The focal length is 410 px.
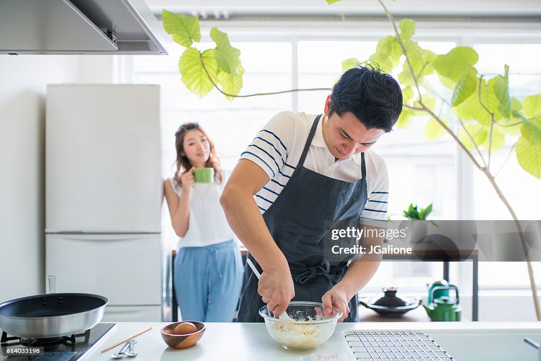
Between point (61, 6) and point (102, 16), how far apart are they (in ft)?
0.49

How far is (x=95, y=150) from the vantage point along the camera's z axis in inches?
95.0

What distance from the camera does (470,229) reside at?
308cm

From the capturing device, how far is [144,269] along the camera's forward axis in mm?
2443

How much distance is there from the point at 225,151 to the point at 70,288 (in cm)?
148

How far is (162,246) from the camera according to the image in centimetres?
250

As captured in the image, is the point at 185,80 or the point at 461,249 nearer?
the point at 185,80

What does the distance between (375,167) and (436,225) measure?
5.61 ft

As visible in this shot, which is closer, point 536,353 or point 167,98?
point 536,353

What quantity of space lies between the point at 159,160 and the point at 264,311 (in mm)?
1603

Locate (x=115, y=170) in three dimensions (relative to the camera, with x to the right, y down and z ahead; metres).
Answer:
(-0.91, -0.06, 2.42)

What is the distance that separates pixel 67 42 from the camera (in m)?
1.17

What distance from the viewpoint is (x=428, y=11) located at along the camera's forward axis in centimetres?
308

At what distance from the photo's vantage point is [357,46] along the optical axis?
3326 millimetres

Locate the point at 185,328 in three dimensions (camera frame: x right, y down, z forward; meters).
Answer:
(-0.20, 0.35, 0.98)

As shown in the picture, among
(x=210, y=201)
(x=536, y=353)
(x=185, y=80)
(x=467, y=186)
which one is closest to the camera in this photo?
(x=536, y=353)

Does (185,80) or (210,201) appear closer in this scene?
(185,80)

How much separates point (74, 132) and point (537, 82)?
3447 millimetres

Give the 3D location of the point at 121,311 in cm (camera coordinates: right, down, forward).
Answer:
(-88, 77, 244)

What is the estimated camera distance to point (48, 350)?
0.93 m

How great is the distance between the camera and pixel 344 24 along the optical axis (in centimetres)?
314

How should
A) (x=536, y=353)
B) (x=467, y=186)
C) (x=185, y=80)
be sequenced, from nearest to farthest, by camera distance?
(x=536, y=353) → (x=185, y=80) → (x=467, y=186)

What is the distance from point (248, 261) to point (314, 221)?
11.1 inches
